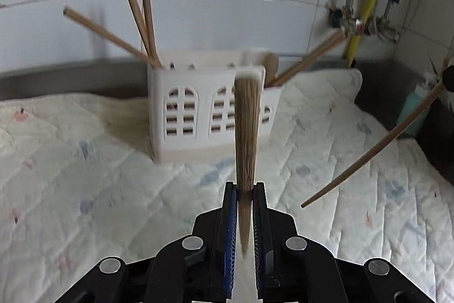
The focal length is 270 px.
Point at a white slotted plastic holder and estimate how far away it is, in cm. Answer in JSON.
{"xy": [191, 93], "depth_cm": 32.7}
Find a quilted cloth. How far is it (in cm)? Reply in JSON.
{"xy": [73, 190], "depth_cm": 28.8}
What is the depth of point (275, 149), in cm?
44.0
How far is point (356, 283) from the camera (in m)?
0.064
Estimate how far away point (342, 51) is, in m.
0.584
